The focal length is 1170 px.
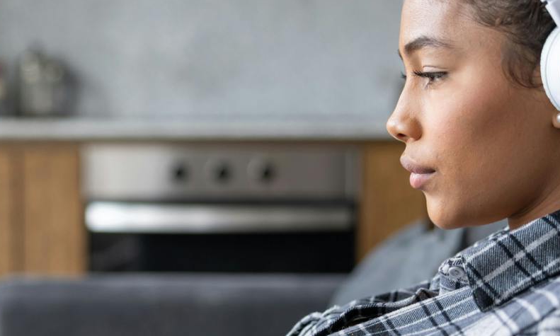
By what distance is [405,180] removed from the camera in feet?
8.63

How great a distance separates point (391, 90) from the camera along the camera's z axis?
3.28 metres

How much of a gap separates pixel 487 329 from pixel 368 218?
189cm

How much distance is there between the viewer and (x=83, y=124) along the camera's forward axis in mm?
2638

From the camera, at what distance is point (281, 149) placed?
8.71 ft

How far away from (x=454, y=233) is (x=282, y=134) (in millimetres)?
1196

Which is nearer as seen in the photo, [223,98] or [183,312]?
[183,312]

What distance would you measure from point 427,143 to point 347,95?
2.47 metres

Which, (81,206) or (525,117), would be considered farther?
(81,206)

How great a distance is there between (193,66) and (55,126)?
0.76 metres

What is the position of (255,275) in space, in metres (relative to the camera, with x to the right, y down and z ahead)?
(-0.06, 0.25, 2.66)

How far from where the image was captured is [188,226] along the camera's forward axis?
8.75 ft

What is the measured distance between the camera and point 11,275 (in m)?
2.71

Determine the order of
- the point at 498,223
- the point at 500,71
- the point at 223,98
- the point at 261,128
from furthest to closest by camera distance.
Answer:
the point at 223,98 → the point at 261,128 → the point at 498,223 → the point at 500,71

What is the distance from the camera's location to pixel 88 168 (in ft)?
8.73

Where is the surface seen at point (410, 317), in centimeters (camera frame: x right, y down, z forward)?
(10, 12, 91)

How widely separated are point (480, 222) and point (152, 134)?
1.79 m

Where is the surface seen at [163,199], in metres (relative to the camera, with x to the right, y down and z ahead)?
(-0.27, 0.07, 2.66)

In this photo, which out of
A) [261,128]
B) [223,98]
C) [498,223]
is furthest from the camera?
[223,98]

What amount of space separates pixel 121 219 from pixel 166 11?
2.82 feet

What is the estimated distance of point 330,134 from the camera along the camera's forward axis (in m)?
2.64

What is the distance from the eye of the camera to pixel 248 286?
1.80m

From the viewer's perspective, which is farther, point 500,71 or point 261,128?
point 261,128
